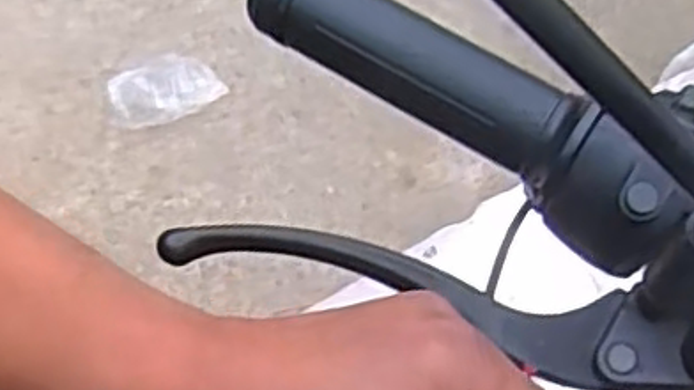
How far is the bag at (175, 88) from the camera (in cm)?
153.6
